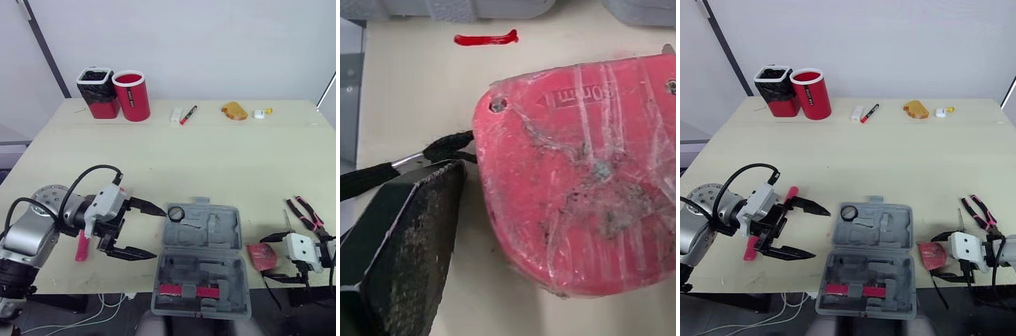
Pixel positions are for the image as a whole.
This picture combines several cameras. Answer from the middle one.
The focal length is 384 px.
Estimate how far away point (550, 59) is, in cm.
11.6
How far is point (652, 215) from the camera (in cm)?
8.5
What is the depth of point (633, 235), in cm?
8.3
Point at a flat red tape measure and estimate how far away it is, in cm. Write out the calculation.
Position in the image: (594, 198)
Edges: (576, 65), (622, 292)
Apparent size = sqrt((622 - 576)^2 + (292 - 65)^2) = 232 px
Real size: about 5.4 cm
Distance = focal length * real size / apparent size = 384 * 5.4 / 232 = 8.9 cm
